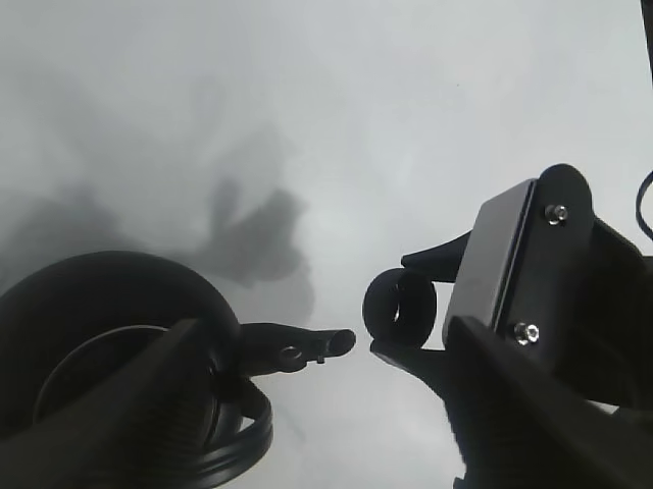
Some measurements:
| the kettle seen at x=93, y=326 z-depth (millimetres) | 219 |
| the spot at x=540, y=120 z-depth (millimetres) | 516 |
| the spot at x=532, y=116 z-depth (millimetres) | 509 |
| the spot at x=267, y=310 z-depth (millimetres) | 350 |
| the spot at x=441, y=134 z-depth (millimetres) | 444 |
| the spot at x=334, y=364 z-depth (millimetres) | 375 |
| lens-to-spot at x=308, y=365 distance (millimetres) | 364 |
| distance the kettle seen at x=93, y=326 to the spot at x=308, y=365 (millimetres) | 180 |
